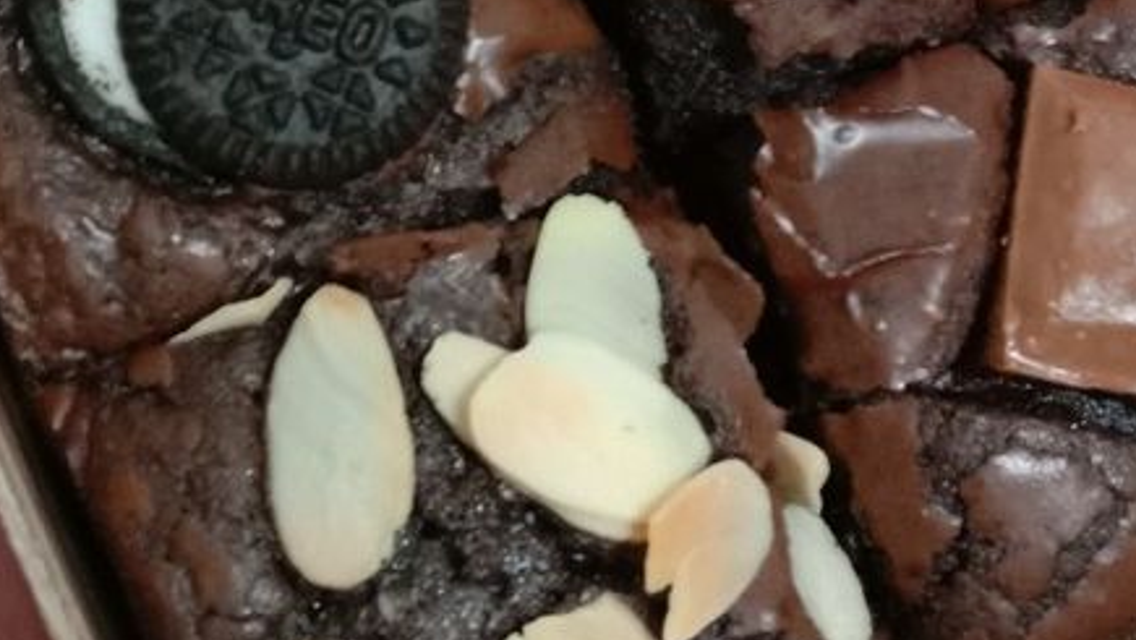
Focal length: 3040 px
distance camera the sliced almond at (338,442)
Measure in inches. Leave out the unit.
8.8
If I'm looking through this camera, how far away is the oreo cookie at (291,14) (inches)? Leave out the unit.
8.9
Is point (1108,116) less than 4.3 in away from where the picture was taken? Yes or no?
No
Report the depth value at point (11,30). Measure in inches. Leave out the unit.
9.1
